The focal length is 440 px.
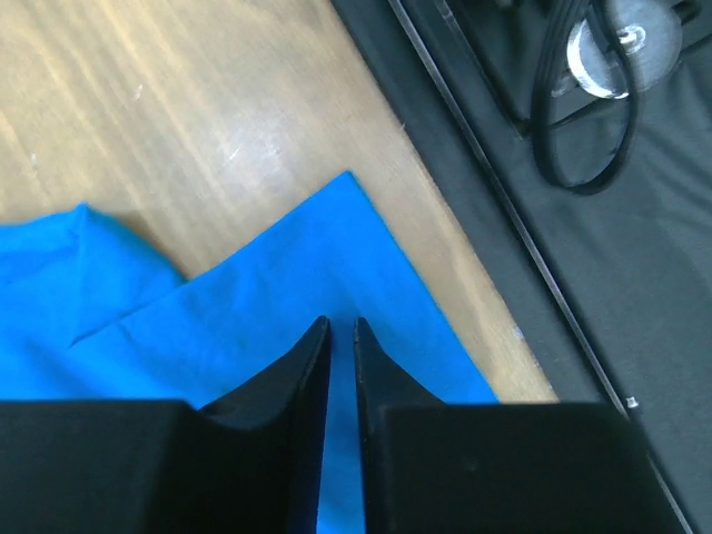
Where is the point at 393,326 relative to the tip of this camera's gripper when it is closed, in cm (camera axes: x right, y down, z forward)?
(1.8, 0.0, 0.2)

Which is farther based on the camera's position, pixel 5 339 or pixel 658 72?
pixel 5 339

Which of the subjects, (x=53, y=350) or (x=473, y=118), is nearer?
(x=473, y=118)

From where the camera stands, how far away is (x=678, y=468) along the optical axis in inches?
5.73

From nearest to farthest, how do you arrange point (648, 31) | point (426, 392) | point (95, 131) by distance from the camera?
point (426, 392) < point (648, 31) < point (95, 131)

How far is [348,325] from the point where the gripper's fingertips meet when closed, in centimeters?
0.5

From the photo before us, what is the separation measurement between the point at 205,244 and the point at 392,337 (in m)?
0.075

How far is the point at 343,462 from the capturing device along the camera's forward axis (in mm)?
156

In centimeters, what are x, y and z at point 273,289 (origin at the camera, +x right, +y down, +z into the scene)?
(-3.0, 0.6, 15.4)

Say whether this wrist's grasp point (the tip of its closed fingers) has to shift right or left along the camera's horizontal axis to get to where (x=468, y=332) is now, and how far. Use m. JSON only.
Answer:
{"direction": "right", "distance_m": 0.044}

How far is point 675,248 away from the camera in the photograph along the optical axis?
13.8 centimetres

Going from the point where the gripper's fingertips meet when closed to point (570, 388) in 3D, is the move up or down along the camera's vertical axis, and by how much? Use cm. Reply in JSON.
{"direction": "down", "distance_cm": 2.1}

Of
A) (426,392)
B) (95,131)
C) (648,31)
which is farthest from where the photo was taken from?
(95,131)

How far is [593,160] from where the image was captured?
0.456 ft

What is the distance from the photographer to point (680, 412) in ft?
0.471

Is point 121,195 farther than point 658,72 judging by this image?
Yes

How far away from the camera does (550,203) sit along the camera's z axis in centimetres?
14.2

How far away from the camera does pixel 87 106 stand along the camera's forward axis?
0.157m

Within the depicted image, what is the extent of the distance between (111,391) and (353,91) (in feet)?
0.463

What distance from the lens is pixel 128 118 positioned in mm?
156

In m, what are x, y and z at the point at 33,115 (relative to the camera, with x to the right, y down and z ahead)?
(-0.120, -0.058, 0.160)

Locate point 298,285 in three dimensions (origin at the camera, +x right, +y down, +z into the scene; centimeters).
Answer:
(-2.1, 0.5, 15.3)

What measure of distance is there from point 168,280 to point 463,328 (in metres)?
0.106

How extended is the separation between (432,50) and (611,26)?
0.053 m

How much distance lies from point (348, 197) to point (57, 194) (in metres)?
0.110

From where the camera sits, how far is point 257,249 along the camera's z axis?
0.503 ft

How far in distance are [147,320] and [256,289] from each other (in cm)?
4.2
